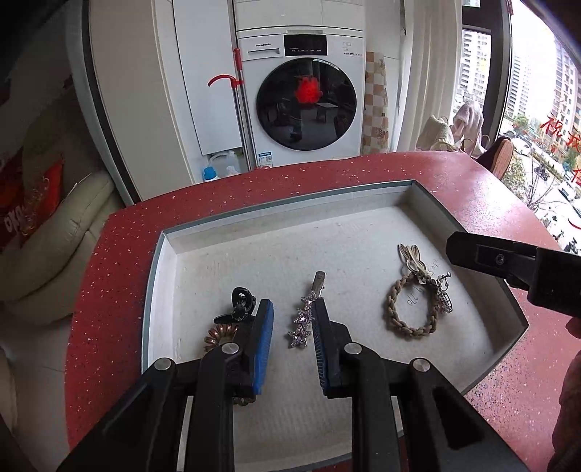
* **d(the surface at <242, 236>, the surface at <270, 204>) (mm):** 45
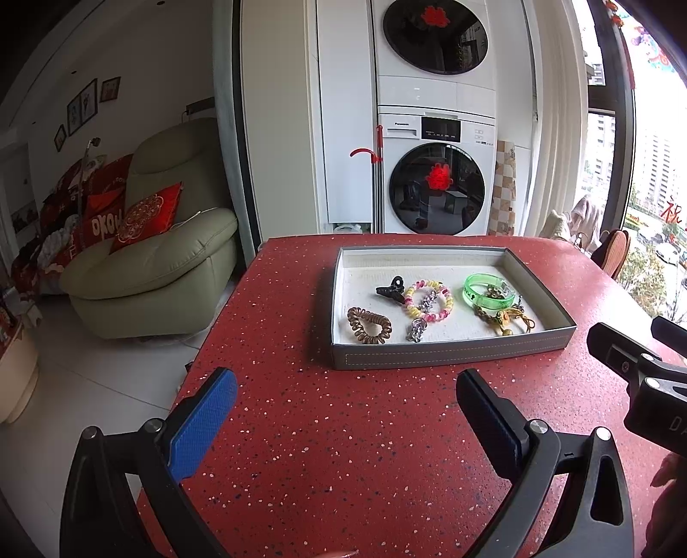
* **d(the surface at <385, 215>, the surface at <468, 165>) (mm):** 501
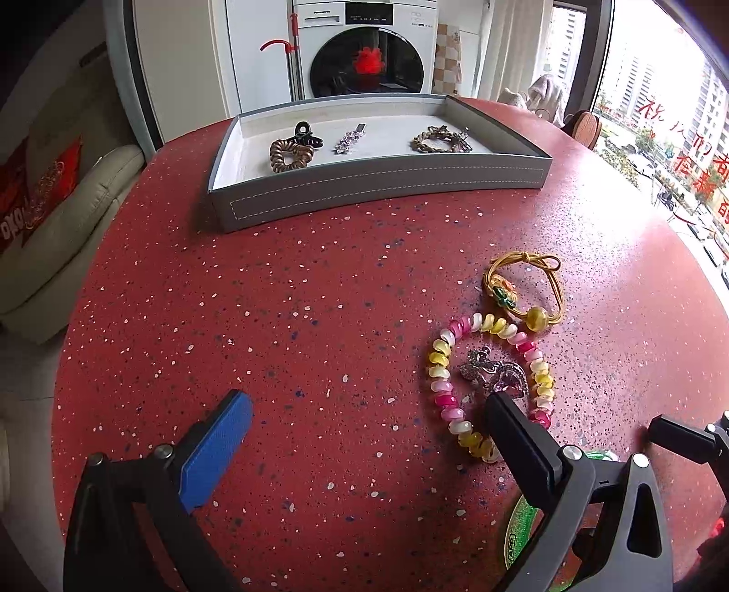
* **d(the surface at <406, 210>, the surface at <249, 145>) (mm):** 222
